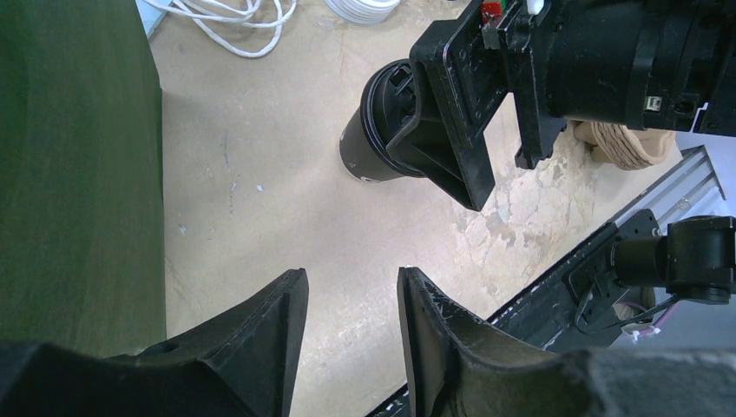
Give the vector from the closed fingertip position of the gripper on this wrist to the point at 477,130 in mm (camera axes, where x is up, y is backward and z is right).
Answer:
(61, -19, 54)

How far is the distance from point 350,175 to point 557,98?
0.750 ft

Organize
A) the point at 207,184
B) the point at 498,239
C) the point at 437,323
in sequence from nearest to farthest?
the point at 437,323, the point at 207,184, the point at 498,239

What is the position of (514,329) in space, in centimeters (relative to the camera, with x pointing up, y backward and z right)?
(-13.3, -41.9, 15.9)

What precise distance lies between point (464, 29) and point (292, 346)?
0.417 ft

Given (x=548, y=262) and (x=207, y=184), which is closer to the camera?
(x=207, y=184)

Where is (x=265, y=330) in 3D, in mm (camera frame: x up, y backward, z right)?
(-29, -90, -26)

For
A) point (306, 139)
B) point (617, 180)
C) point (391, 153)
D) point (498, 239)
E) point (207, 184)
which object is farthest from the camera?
point (617, 180)

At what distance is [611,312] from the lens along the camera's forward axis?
0.476 meters

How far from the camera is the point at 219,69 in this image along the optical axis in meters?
0.330

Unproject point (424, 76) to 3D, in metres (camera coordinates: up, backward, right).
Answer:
(0.056, -0.154, 0.021)

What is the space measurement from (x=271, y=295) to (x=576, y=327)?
457mm

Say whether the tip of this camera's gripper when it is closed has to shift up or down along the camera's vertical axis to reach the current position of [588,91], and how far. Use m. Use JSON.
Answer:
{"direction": "up", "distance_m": 0.075}

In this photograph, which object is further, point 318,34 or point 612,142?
point 612,142

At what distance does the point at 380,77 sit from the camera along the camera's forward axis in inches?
10.30

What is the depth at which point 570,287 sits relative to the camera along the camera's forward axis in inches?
17.86

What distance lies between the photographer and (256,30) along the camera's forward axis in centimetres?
34.7

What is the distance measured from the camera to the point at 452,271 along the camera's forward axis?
40.1cm

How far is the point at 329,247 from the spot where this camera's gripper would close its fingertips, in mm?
206

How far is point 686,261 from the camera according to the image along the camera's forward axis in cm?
38.5

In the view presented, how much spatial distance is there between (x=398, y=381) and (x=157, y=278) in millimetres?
235

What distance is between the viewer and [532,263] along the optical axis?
0.447 metres

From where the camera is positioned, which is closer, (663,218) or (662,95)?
(662,95)

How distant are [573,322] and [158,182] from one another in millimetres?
469

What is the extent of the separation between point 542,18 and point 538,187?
354mm

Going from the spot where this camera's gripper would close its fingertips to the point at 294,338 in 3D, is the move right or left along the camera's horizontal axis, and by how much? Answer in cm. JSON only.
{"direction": "left", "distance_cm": 1.9}

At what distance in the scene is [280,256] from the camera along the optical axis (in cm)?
33.2
